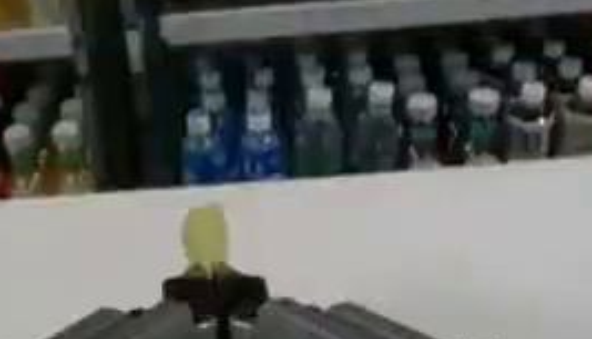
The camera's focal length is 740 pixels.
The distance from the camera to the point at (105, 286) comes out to 38.0 cm.
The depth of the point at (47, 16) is 90.5 cm.
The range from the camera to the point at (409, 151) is 103.4 cm.
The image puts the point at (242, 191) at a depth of 45.3 cm.
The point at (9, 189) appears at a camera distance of 100.3 cm.
